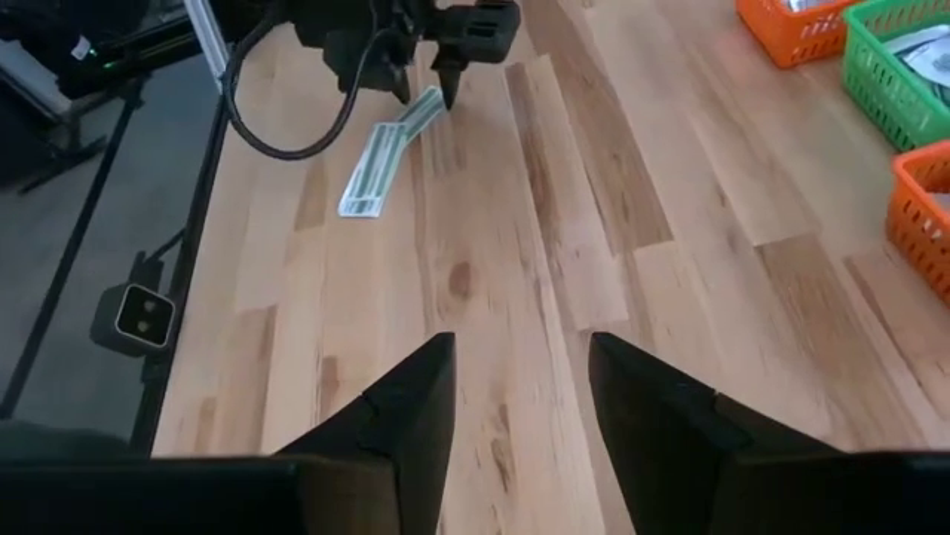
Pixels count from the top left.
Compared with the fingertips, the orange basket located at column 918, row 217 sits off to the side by 8.8 inches to the right.
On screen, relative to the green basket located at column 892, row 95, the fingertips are lower.
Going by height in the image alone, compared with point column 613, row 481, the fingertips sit higher.
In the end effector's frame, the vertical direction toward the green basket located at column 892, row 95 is up.
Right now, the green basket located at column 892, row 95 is 13.0 inches from the gripper tips.
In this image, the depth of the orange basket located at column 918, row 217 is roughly 10.1 inches.
